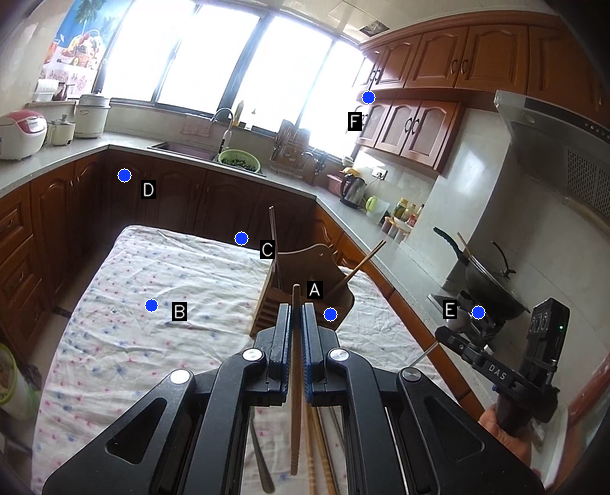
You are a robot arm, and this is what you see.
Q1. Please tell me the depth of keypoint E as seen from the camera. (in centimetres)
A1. About 63.4 cm

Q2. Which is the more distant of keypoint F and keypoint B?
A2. Keypoint F

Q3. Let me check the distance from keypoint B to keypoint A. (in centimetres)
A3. About 31.9 cm

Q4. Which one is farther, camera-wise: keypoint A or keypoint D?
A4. Keypoint D

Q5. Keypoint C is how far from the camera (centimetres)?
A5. About 156.5 cm

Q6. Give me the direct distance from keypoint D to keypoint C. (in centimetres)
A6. About 90.1 cm

